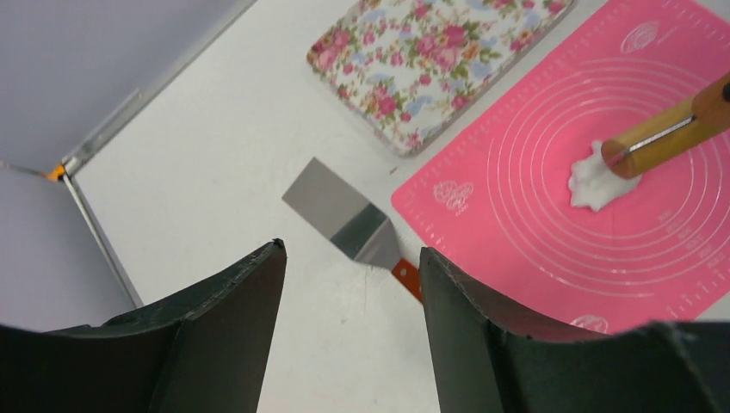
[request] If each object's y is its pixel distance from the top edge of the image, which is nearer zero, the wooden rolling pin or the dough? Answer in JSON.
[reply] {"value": "the wooden rolling pin"}
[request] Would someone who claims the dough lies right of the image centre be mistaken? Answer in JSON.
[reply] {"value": "no"}
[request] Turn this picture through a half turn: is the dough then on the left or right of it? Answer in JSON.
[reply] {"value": "left"}
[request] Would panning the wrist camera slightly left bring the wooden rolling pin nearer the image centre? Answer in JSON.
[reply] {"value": "no"}
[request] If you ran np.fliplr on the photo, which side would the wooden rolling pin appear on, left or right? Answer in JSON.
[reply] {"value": "left"}
